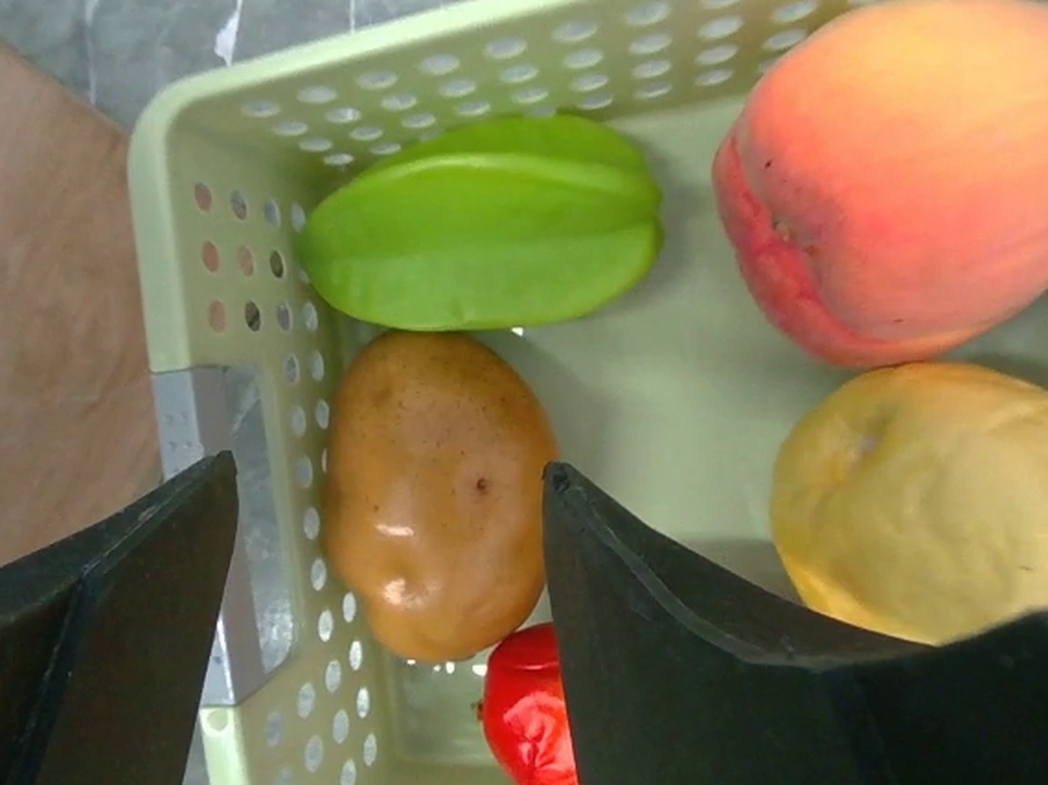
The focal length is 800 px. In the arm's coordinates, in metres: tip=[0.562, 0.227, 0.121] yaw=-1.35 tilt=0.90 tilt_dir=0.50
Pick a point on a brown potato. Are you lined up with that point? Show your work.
Brown potato: pixel (436, 488)
Where the gripper would land, going straight down: (454, 447)
Offset right in the picture ~ -0.004 m
Offset up in the picture ~ -0.009 m
Picture right, in the arm's axes = (cos(yaw), sin(yaw)) = (cos(-1.35), sin(-1.35)) = (0.219, -0.976)
Picture up, in the arm's axes = (-sin(yaw), cos(yaw)) = (0.976, 0.219)
Move = offset right * picture right + offset up * picture up = -0.004 * (0.219, -0.976) + (-0.009) * (0.976, 0.219) = (-0.010, 0.002) m
Goal = tip + move = (0.562, 0.227) + (-0.010, 0.002) = (0.552, 0.229) m
Length of the move = sqrt((-0.010)**2 + 0.002**2) = 0.010 m
Lined up (within 0.02 m)? 0.010 < 0.02, so yes
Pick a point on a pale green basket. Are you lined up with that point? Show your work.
Pale green basket: pixel (173, 175)
Where the gripper would land, going straight down: (454, 447)
Offset right in the picture ~ -0.060 m
Offset up in the picture ~ 0.065 m
Picture right, in the arm's axes = (cos(yaw), sin(yaw)) = (cos(-1.35), sin(-1.35)) = (0.219, -0.976)
Picture up, in the arm's axes = (-sin(yaw), cos(yaw)) = (0.976, 0.219)
Move = offset right * picture right + offset up * picture up = -0.060 * (0.219, -0.976) + 0.065 * (0.976, 0.219) = (0.050, 0.073) m
Goal = tip + move = (0.562, 0.227) + (0.050, 0.073) = (0.612, 0.300) m
Length of the move = sqrt(0.050**2 + 0.073**2) = 0.088 m
Lined up (within 0.02 m)? 0.088 >= 0.02, so no
